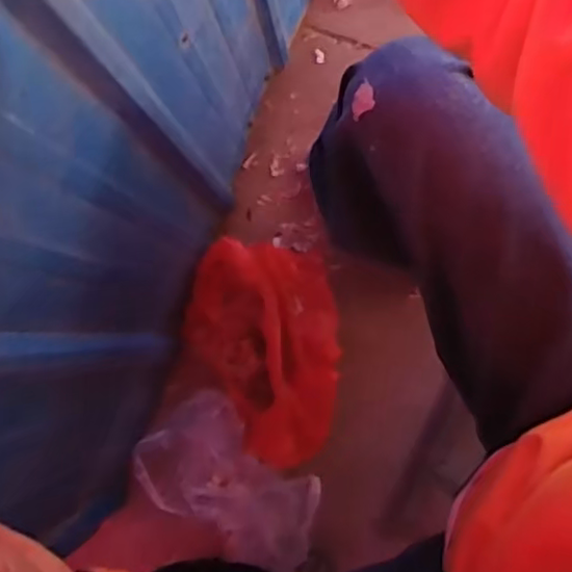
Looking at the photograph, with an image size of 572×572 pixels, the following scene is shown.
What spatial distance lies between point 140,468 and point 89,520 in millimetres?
87

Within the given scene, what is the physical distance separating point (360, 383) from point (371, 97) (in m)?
0.521

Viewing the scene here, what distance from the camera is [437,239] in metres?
0.488

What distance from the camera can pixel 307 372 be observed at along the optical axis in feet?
2.860

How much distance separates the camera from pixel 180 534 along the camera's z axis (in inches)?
36.19

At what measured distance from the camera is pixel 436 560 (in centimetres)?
55.6

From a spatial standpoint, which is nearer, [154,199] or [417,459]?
[154,199]

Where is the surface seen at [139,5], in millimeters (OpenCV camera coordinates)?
(-112, -214, 510)

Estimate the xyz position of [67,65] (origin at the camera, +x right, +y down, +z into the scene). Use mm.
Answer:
(-141, -142, 428)

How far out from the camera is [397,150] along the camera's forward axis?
466 mm

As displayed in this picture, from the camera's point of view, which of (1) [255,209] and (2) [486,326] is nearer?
(2) [486,326]

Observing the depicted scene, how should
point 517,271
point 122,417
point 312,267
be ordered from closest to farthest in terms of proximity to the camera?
point 517,271 < point 122,417 < point 312,267

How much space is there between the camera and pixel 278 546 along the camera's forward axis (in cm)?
81.9

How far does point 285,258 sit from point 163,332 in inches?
7.71

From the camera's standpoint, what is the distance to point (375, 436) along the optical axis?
918mm

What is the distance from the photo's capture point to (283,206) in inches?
38.09

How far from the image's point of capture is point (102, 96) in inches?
19.28

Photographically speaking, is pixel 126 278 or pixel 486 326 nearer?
pixel 486 326

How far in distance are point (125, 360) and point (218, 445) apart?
0.639 ft

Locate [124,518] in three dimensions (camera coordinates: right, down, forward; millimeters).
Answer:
(-225, 324, 928)

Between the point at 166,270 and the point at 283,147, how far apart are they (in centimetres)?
28.0

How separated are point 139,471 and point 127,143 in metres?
0.476

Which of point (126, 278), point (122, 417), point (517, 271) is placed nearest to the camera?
point (517, 271)
